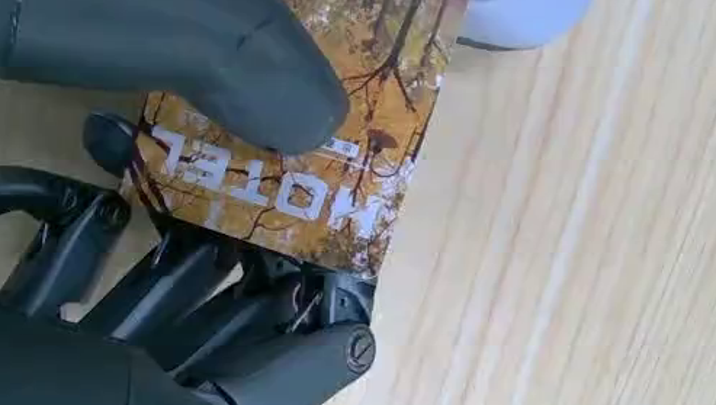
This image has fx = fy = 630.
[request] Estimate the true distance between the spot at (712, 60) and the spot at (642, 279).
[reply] 5.7 cm
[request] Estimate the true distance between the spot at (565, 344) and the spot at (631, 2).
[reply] 8.7 cm
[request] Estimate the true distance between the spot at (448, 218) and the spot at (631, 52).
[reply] 5.8 cm
